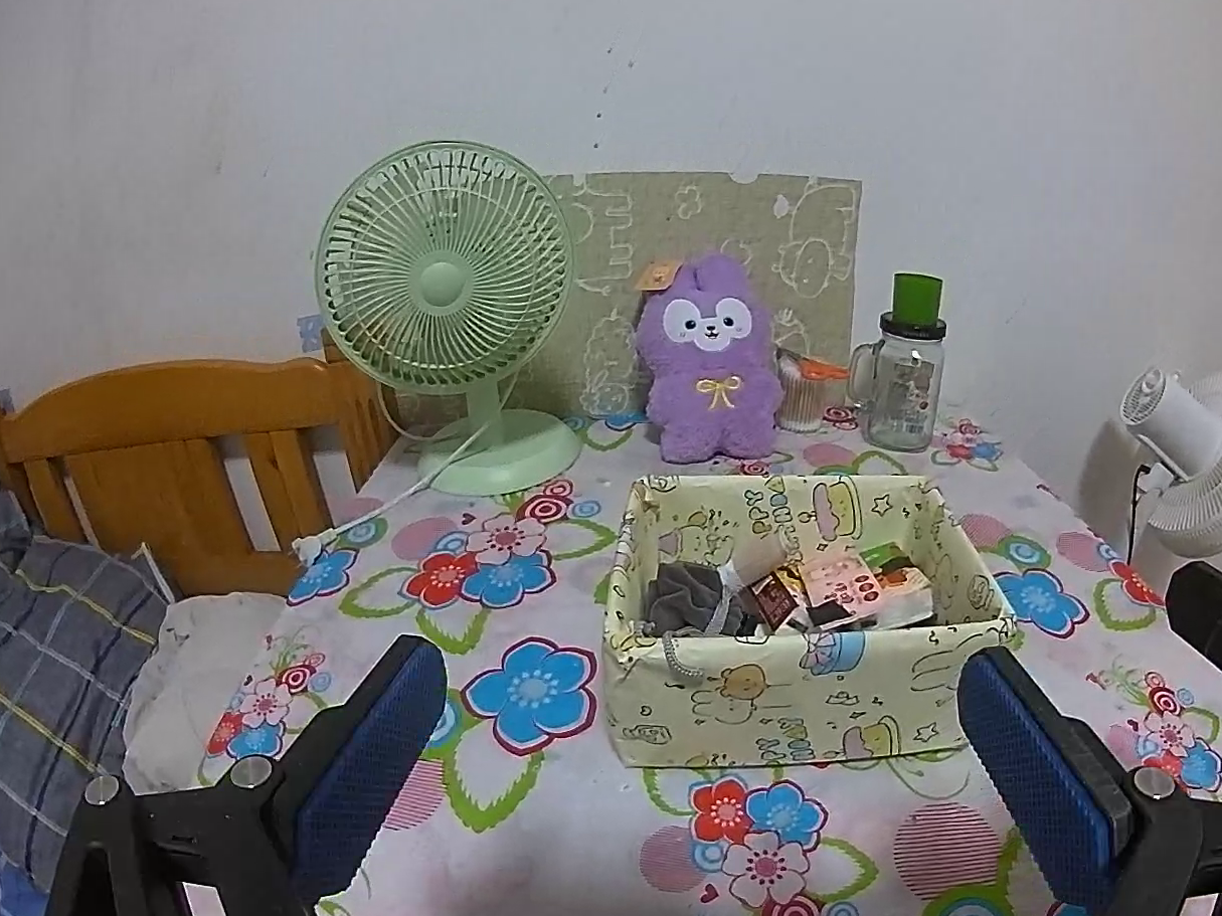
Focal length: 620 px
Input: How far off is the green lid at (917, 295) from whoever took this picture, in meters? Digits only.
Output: 0.584
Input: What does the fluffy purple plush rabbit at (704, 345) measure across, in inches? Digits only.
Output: 5.1
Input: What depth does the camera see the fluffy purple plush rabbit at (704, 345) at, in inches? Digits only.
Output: 23.9
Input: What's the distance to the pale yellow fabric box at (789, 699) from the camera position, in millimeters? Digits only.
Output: 264
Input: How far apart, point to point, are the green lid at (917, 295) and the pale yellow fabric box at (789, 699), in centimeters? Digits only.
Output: 46.1
